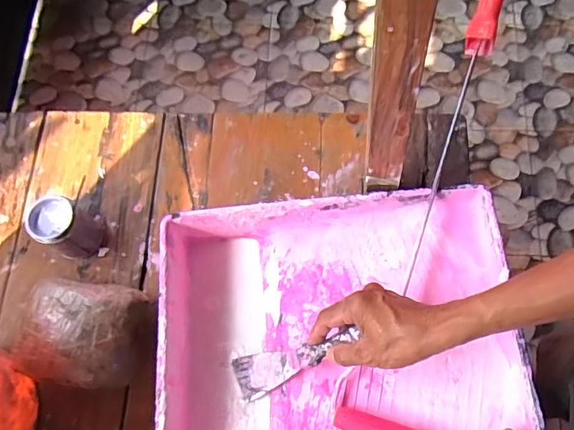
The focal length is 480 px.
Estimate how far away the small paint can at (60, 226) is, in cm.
56.1
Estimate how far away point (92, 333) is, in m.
0.48
